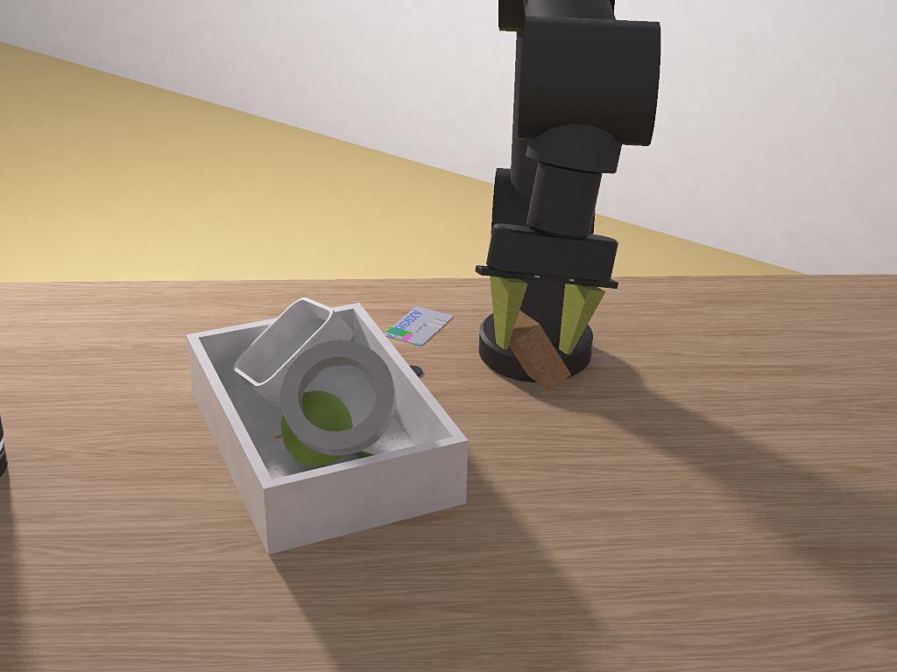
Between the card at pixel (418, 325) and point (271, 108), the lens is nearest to the card at pixel (418, 325).
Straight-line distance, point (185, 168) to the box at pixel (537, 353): 336 cm.
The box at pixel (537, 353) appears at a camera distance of 103 cm.
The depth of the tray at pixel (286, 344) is 131 cm.
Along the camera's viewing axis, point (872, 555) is 111 cm out.
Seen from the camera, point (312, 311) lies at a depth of 131 cm.
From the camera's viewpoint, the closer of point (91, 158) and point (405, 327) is point (405, 327).
